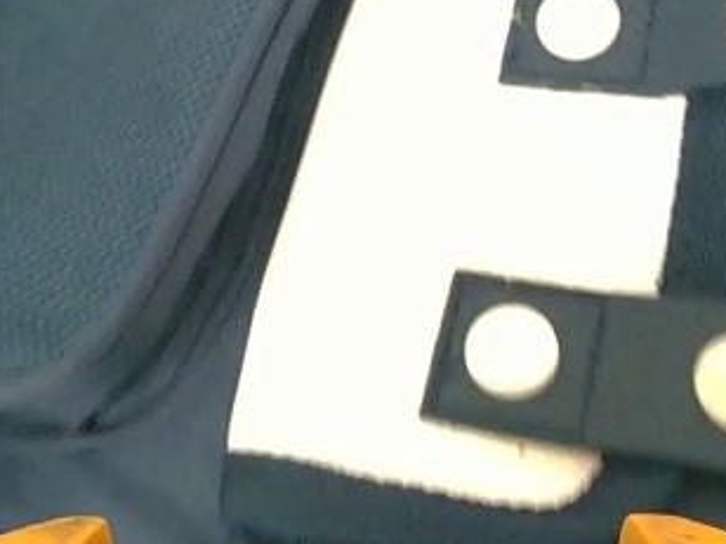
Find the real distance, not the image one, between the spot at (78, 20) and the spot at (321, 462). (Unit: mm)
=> 111 mm
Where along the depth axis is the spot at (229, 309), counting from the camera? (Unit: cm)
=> 16.5 cm
